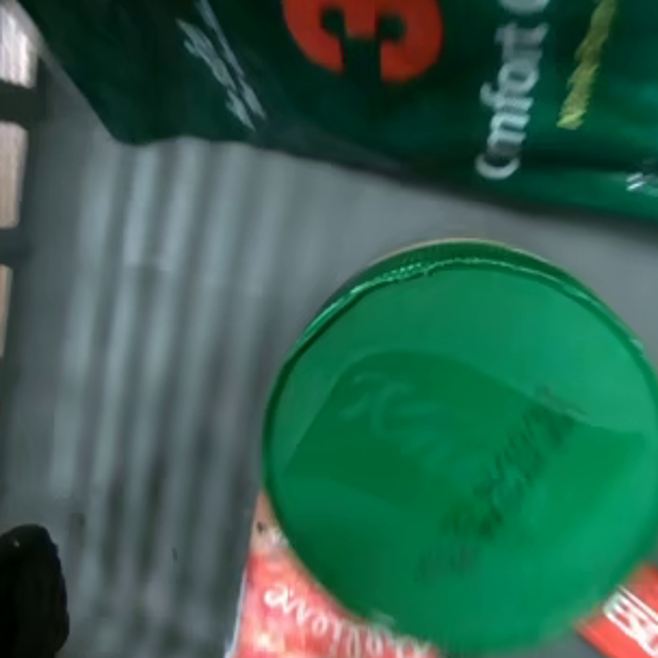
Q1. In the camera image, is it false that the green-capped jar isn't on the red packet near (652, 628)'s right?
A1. no

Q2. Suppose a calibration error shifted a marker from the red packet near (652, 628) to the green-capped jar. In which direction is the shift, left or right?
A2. left

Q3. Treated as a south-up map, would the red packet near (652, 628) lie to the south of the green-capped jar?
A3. no

